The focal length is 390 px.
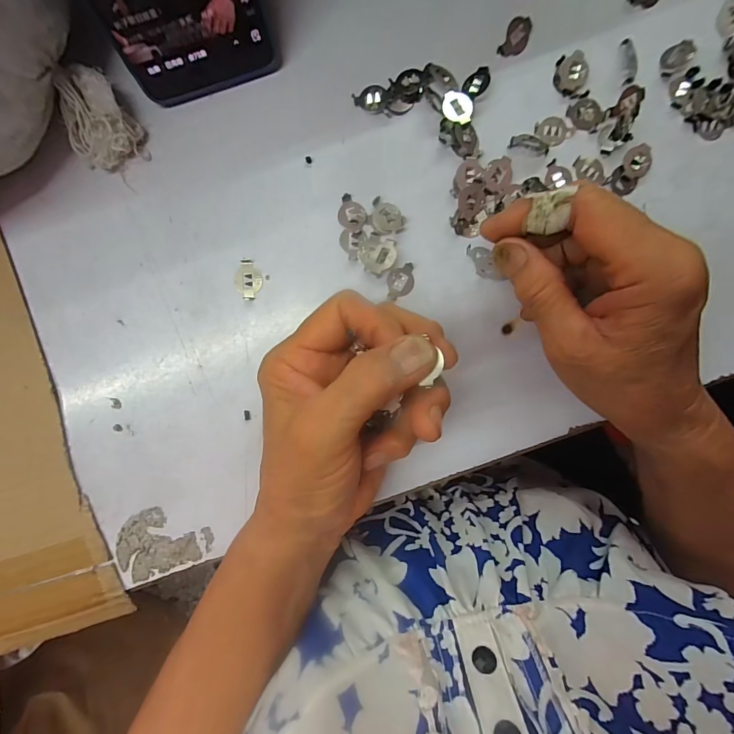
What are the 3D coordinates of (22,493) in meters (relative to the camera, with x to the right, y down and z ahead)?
(-0.242, 0.089, 0.273)

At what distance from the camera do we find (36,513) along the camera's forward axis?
27.2cm

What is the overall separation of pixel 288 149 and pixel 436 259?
107 millimetres

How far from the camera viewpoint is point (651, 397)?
0.177 meters

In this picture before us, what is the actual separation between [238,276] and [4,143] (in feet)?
0.403

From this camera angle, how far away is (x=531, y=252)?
0.612ft

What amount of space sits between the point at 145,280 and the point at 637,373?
26.2 centimetres

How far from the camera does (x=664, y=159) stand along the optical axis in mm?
228

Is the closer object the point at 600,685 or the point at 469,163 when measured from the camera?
the point at 600,685

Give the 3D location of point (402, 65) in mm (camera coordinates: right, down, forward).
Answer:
(20, -170, 219)

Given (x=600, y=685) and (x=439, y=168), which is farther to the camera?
(x=439, y=168)

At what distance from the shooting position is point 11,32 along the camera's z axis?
16.7 centimetres

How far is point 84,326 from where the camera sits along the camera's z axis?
22.9cm

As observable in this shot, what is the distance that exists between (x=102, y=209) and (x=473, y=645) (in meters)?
0.311

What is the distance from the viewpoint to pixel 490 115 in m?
0.225

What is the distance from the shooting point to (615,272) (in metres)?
0.163

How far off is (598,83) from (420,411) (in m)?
0.221

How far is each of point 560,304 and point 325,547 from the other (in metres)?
0.165

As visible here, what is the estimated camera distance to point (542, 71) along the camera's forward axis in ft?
0.737

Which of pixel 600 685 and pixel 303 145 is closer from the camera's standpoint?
pixel 600 685

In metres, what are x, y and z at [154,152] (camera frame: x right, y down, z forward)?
(-0.123, -0.124, 0.225)
